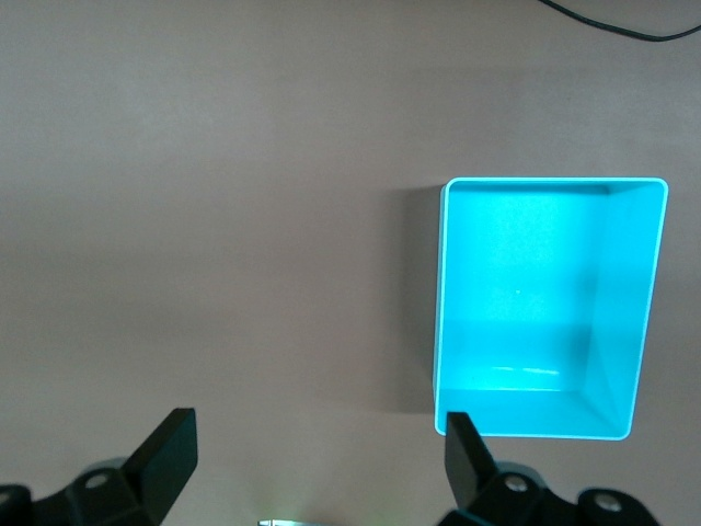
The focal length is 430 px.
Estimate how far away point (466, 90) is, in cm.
50.5
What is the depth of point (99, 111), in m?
0.54
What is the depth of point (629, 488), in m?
0.60
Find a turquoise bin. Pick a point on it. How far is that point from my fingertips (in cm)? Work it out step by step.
Where the fingertips would meet: at (325, 419), depth ~ 16.4 cm
Turquoise bin: at (549, 258), depth ~ 54.3 cm
Forward = object depth - fingertip depth = 54.3 - 16.4 = 37.9 cm
Right of the fingertips ~ 26.3 cm
Down from the fingertips ~ -6.8 cm
Distance = sqrt(forward**2 + right**2 + down**2) = sqrt(37.9**2 + 26.3**2 + (-6.8)**2) = 46.6 cm
